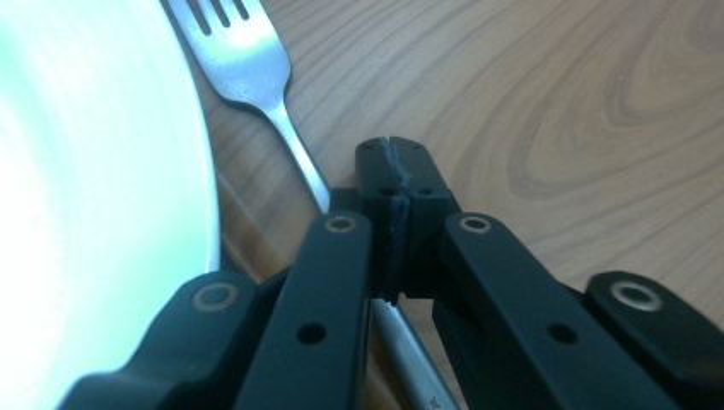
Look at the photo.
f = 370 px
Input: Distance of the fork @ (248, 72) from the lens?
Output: Around 104 millimetres.
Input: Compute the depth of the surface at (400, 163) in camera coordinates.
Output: Around 93 millimetres.
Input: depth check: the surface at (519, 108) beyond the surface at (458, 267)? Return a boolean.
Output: True
